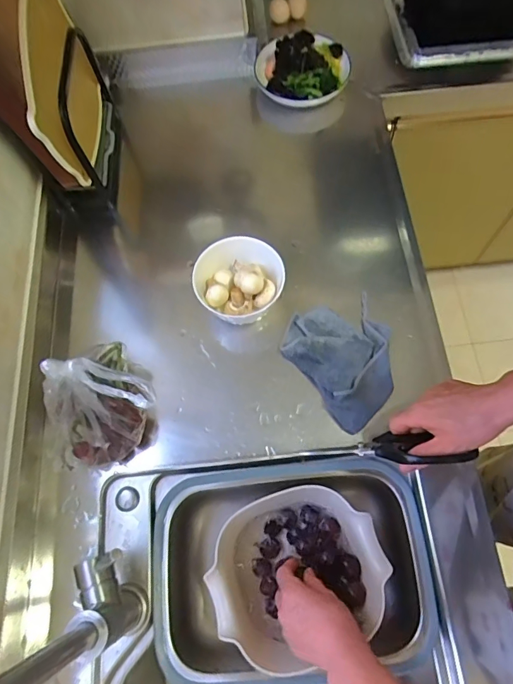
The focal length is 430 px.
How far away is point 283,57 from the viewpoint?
0.794 meters

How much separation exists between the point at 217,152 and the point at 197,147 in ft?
0.162

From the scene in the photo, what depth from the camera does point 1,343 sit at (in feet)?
1.852

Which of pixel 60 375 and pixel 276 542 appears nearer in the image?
pixel 60 375

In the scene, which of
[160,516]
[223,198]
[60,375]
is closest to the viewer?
[60,375]

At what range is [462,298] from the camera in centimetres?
149.7

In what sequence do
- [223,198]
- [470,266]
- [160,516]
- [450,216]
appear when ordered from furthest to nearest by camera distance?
1. [470,266]
2. [450,216]
3. [223,198]
4. [160,516]

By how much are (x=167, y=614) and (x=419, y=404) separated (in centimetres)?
39.4

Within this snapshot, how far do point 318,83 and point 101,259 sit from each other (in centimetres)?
51.5

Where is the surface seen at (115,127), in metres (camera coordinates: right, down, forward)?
(-0.258, -0.391, 0.808)

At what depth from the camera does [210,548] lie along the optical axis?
62.0 cm

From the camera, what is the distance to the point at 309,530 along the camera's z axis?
58.5 centimetres

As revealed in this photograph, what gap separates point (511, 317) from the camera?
1469 mm

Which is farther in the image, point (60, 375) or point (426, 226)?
point (426, 226)

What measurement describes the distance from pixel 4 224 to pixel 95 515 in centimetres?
40.5

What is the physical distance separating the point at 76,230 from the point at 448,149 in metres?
0.842

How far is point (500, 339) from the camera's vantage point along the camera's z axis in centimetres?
142.1

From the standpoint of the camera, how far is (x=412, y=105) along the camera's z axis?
2.750 feet

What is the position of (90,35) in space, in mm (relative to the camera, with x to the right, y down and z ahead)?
(-297, -551, 798)

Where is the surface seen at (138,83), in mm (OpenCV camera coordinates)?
(-227, -496, 848)

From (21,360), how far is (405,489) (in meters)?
0.542

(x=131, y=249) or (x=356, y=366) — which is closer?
(x=356, y=366)

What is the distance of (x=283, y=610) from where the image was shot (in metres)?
0.488
